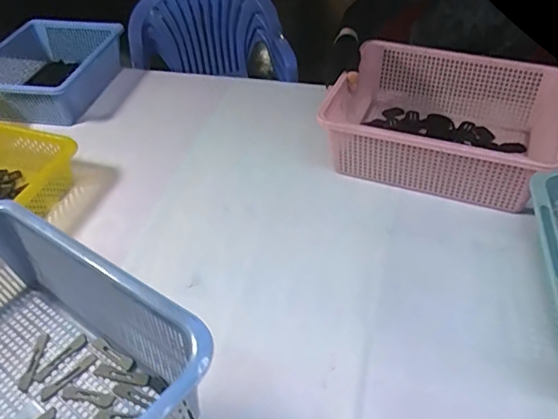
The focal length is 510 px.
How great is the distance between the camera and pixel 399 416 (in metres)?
0.607

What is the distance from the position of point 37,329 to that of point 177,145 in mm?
560

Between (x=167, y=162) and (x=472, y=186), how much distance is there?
22.17 inches

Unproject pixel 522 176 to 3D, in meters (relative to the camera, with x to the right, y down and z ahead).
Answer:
(0.397, -0.054, 0.826)

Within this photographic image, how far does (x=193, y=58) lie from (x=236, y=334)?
160.9cm

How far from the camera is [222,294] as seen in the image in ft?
2.514

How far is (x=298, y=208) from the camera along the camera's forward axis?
91.3 centimetres

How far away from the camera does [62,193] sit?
0.939 m

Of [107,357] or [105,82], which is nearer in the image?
[107,357]

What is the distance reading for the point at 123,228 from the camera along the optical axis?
2.924ft

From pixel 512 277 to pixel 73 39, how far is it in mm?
1226

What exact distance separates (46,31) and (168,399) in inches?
50.88

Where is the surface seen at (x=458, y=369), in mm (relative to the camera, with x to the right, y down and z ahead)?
(229, 204, 649)

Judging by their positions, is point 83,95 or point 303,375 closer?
point 303,375

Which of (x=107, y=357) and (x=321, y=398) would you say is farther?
(x=321, y=398)

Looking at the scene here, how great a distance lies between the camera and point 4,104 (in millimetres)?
1133

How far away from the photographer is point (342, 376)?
0.652 m

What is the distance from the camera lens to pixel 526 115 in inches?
40.23

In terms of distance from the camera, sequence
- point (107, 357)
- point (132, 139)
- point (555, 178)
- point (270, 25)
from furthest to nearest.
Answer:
point (270, 25)
point (132, 139)
point (555, 178)
point (107, 357)

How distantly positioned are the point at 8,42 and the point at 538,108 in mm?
1251

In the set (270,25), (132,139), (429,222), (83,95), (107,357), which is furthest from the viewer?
(270,25)

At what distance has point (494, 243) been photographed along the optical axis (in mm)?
800

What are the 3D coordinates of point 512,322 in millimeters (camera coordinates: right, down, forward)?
(320, 155, 695)
